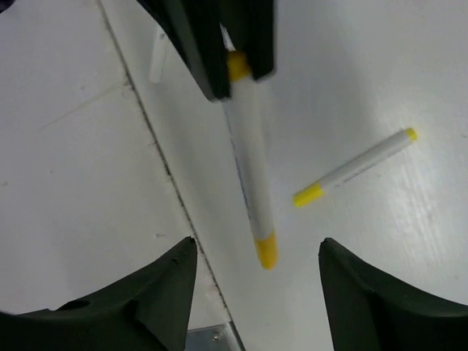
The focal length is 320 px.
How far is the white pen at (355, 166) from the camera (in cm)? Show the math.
Actual size ≈ 12.3 cm
Endpoints: (294, 204), (415, 131)
Apparent size = √((415 - 294)² + (204 - 131)²) = 141 px
Distance from the camera = focal length × actual size / apparent size = 320 × 12.3 / 141 = 27.9 cm
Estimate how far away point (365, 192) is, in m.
0.29
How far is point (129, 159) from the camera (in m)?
0.34
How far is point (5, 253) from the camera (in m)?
0.44
